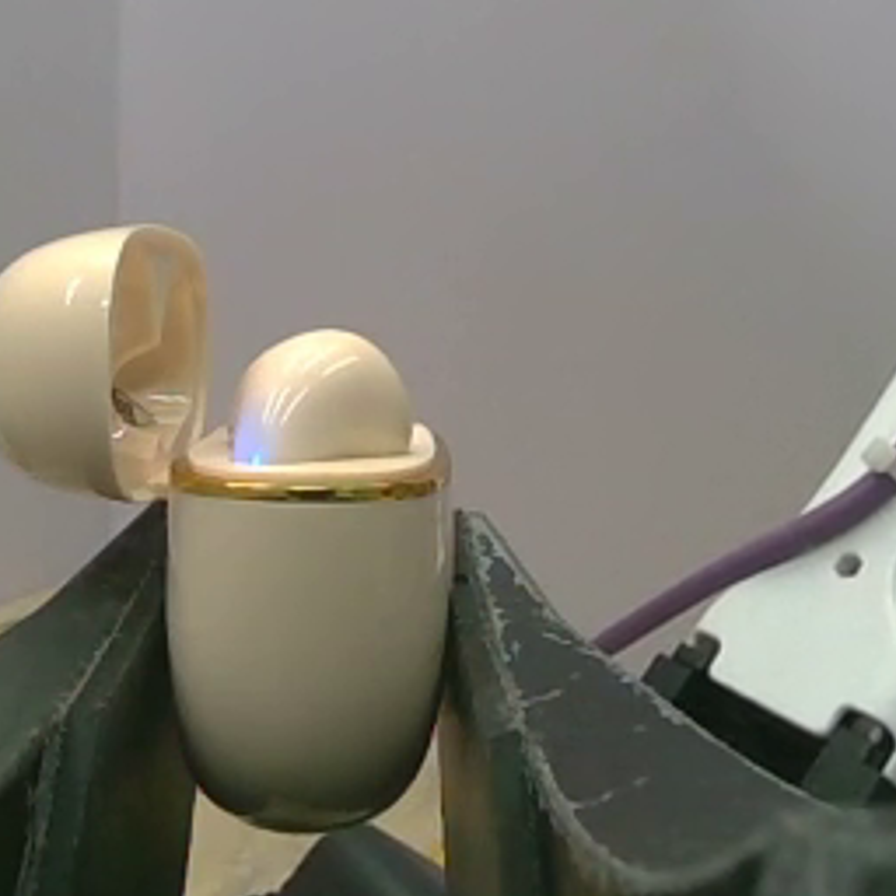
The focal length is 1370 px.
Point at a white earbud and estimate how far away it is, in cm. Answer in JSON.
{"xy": [309, 540], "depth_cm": 10.3}
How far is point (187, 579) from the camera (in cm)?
10.7
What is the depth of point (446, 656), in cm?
11.4
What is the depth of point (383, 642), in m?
0.10
